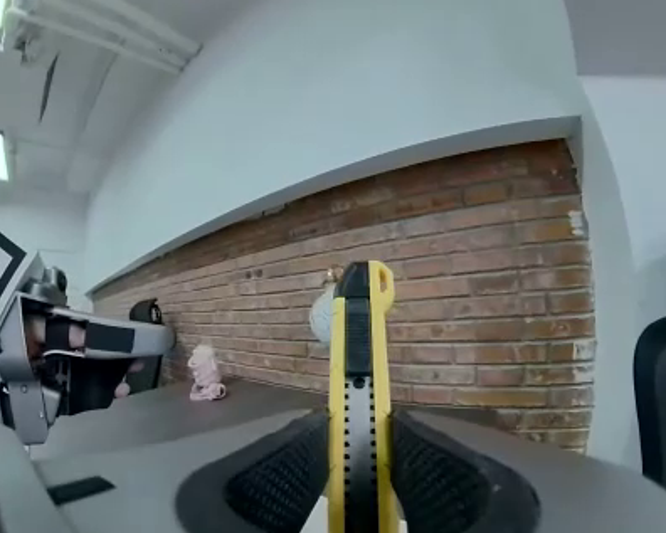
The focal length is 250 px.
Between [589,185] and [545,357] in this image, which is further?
[545,357]

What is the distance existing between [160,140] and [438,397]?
2100 millimetres

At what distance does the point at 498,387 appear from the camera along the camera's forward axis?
1.682 feet

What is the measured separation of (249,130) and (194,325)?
101.2cm

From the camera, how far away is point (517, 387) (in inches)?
19.21

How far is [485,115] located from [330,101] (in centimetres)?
44.9

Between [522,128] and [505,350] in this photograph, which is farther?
[505,350]

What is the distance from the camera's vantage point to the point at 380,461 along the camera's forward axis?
88 millimetres

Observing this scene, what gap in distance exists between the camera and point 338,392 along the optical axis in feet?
0.344

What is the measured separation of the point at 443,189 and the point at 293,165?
0.446m

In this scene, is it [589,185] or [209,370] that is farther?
[209,370]

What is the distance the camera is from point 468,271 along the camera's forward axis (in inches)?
23.17

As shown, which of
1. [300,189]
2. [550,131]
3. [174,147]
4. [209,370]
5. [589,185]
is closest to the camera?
[589,185]

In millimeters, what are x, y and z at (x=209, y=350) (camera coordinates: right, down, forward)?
(-515, 337, 975)

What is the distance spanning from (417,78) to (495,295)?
23.39 inches

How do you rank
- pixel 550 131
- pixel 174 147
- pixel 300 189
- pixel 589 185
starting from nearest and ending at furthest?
pixel 589 185 < pixel 550 131 < pixel 300 189 < pixel 174 147

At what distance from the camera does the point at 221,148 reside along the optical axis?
1014mm

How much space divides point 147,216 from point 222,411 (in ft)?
4.515

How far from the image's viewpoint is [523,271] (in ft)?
1.680

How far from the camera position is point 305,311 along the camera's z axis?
2.843 ft

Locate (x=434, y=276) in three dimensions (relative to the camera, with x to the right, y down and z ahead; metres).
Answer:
(0.268, 0.025, 0.636)

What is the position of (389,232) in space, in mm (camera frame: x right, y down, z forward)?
(161, -99, 719)

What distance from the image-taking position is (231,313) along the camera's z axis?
1104mm
